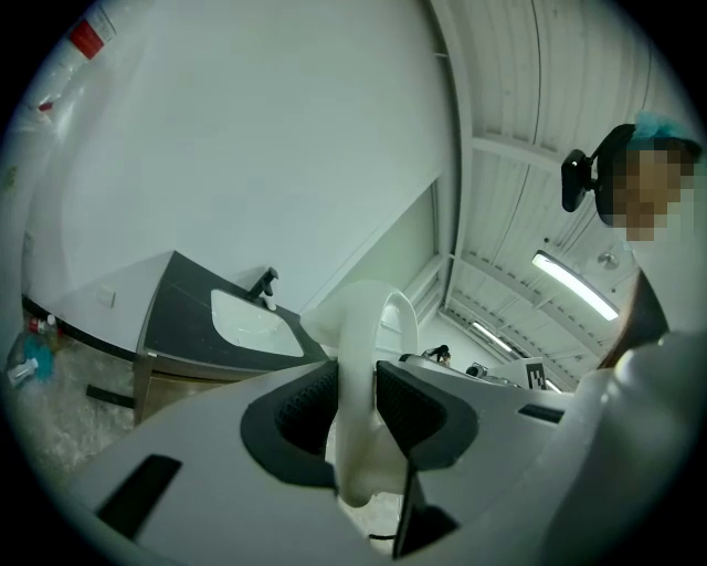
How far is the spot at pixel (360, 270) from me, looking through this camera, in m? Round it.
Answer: Around 1.49m.
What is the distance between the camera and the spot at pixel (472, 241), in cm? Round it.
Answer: Its depth is about 212cm.
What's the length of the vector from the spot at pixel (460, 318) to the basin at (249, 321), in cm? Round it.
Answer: Close to 472cm.
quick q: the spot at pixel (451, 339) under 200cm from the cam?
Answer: No
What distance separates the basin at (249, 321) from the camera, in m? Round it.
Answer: Roughly 0.69m from the viewpoint.
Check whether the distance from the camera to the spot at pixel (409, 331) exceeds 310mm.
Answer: No
